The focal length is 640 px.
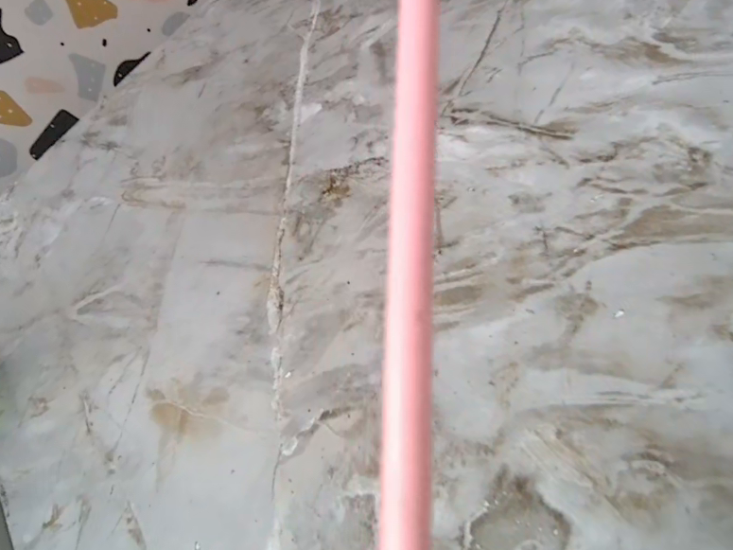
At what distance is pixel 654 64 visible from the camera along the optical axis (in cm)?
31.3

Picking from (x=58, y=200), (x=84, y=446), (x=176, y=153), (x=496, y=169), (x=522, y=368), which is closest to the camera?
(x=522, y=368)

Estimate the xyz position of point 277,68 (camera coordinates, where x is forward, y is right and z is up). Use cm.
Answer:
(48.2, -6.6, 14.5)

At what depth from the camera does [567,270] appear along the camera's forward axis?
0.892 ft

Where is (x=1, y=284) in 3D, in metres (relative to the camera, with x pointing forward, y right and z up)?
(0.491, -0.274, -0.007)

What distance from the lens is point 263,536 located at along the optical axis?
27.0cm

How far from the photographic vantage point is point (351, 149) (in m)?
0.386

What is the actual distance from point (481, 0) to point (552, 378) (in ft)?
0.859

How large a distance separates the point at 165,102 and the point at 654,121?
39.1cm

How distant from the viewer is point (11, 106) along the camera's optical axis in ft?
2.063

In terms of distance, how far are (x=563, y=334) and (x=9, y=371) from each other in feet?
1.161

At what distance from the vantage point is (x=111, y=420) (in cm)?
35.3

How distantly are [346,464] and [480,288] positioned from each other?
0.307 ft

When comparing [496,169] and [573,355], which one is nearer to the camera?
[573,355]

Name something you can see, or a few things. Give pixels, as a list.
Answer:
- thin pink cable (410,204)

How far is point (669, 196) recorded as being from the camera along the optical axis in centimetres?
26.9

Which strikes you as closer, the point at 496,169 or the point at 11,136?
the point at 496,169

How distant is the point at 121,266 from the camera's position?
0.430 metres
